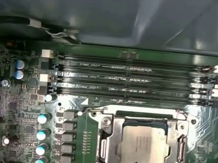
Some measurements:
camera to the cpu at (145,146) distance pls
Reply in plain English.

Looking through the camera, the cpu at (145,146) is about 18.0 cm away.

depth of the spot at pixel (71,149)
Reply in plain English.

Measured from the camera, the spot at pixel (71,149) is 18.5 cm away.

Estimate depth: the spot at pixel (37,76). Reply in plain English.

Seen from the camera, the spot at pixel (37,76) lies at a depth of 19.5 cm.

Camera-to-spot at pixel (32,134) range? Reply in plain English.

The distance between the lens and the spot at pixel (32,134) is 19.4 cm.

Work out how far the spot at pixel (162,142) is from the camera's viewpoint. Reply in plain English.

The spot at pixel (162,142) sits 18.0 cm from the camera.

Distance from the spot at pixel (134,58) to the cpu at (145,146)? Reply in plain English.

The straight-line distance between the cpu at (145,146) and the spot at pixel (134,58) is 8.2 cm.

